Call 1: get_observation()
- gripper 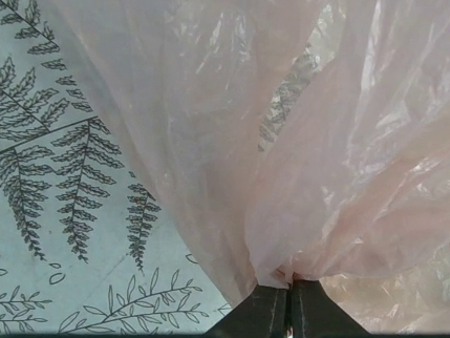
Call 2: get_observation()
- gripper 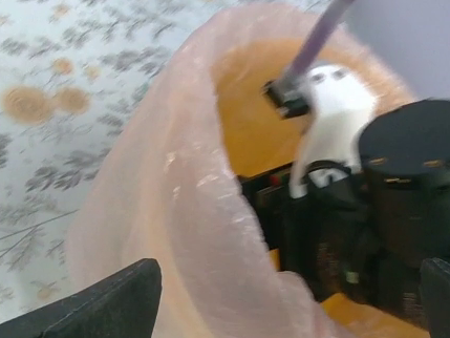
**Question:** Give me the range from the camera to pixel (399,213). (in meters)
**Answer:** roughly 0.168 m

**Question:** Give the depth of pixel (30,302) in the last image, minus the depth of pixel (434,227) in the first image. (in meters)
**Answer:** 0.229 m

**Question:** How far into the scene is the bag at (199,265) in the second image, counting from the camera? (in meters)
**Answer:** roughly 0.192 m

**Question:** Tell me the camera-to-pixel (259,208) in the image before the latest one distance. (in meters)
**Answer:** roughly 0.139 m

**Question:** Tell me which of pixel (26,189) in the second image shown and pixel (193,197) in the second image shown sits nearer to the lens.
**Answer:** pixel (193,197) in the second image shown

